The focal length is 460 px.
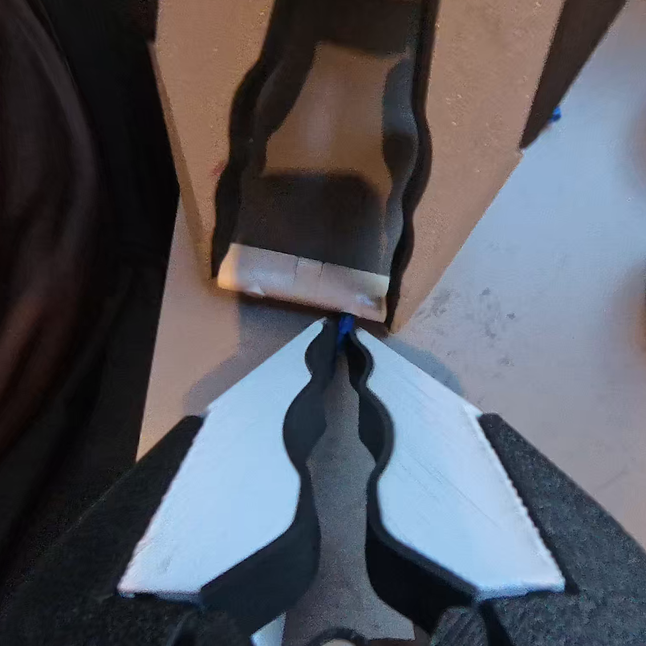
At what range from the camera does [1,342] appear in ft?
0.666

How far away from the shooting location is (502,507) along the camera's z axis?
0.072 m

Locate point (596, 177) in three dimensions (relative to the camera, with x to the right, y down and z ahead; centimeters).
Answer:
(9.9, -5.0, 16.7)

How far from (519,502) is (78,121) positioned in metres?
0.258

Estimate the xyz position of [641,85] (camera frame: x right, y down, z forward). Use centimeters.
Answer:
(11.7, -8.4, 17.3)

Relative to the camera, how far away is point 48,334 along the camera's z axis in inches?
8.79

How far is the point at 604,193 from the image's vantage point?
0.167m

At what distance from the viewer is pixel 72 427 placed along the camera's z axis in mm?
246

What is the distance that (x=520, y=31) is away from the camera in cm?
10.0

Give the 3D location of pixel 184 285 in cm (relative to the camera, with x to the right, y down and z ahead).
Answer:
(-4.6, -1.1, 15.8)

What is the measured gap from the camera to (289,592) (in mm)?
68

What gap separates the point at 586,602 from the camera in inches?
2.23

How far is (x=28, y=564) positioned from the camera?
23.2cm
